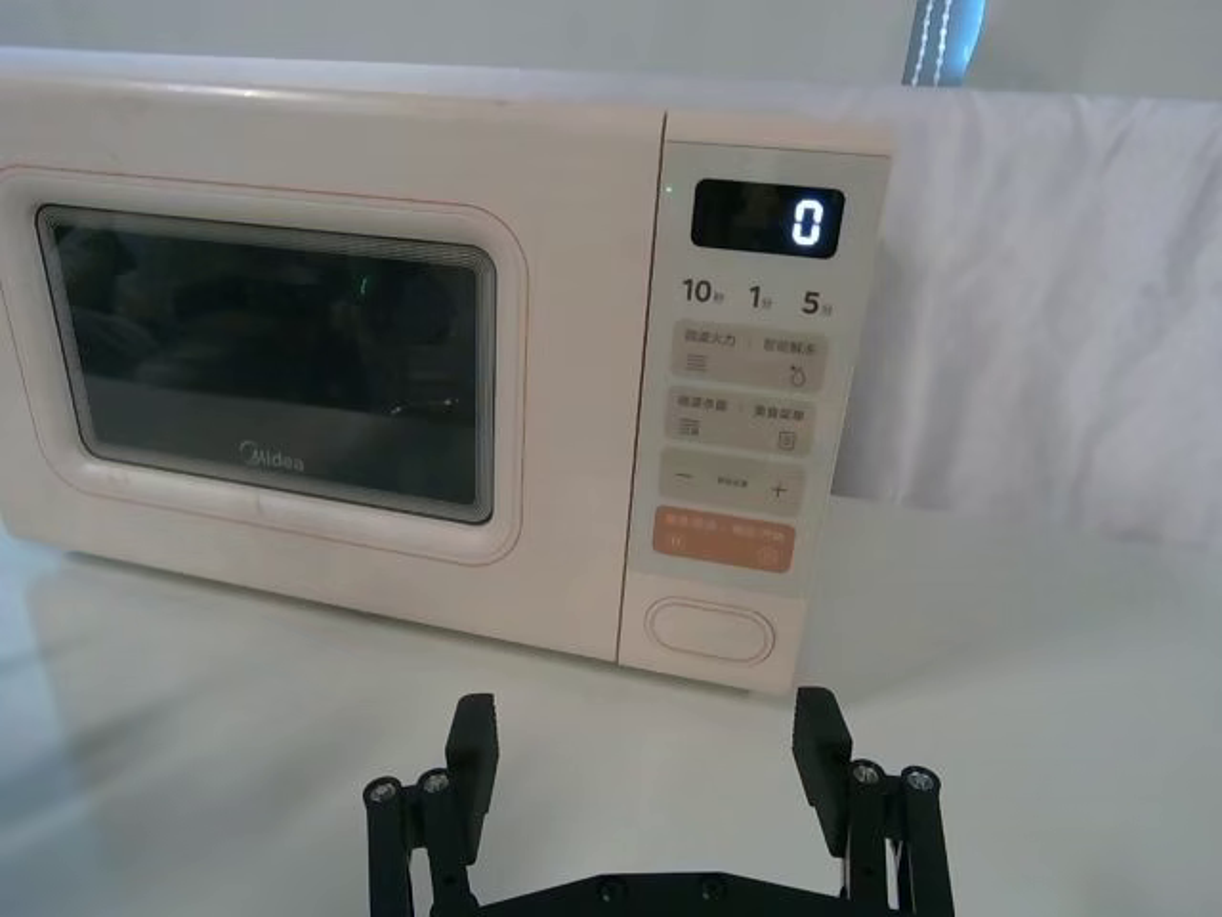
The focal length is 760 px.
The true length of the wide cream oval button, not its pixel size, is 5.7 centimeters.
